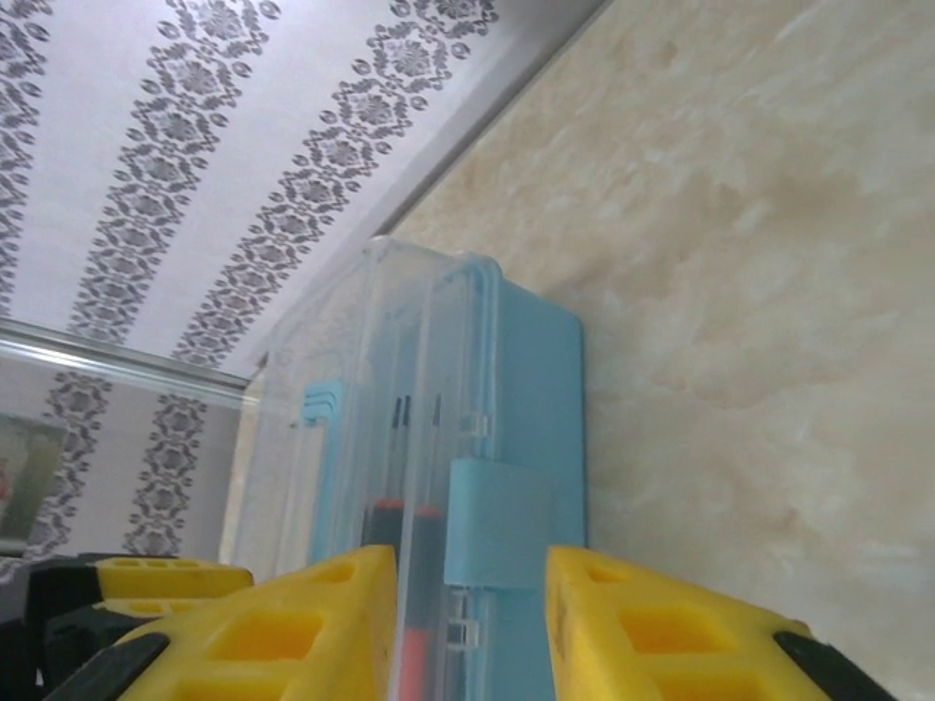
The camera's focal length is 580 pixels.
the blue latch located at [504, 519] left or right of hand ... right
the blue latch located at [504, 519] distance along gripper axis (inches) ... 4.1
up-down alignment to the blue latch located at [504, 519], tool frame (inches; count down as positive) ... 3.2
